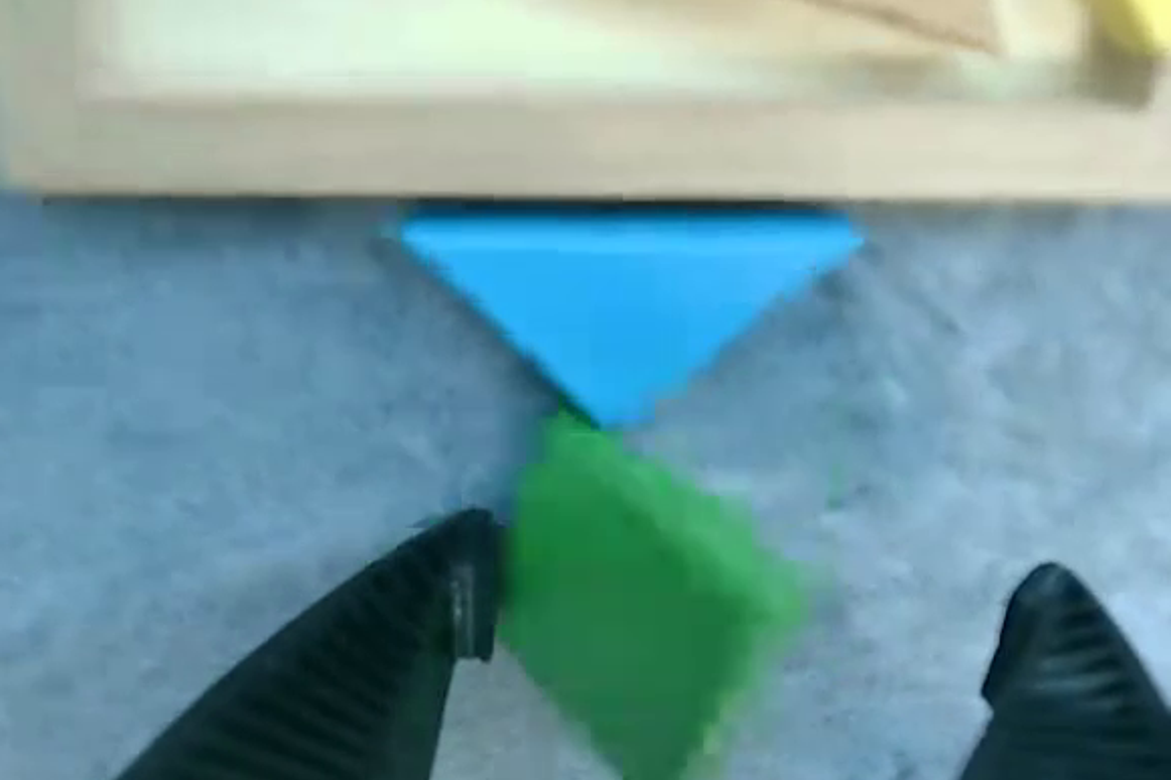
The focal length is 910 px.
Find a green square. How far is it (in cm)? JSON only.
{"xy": [647, 619], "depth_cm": 9.9}
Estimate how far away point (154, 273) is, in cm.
9.5
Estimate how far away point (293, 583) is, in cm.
11.7
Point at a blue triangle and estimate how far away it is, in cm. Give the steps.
Pixel: (623, 307)
Edges: (629, 420), (631, 206)
Apparent size = sqrt((631 - 629)^2 + (420 - 206)^2) = 214 px
Actual size ≈ 2.4 cm
Depth = focal length * actual size / apparent size = 910 * 2.4 / 214 = 10.2 cm
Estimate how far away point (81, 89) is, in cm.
8.0
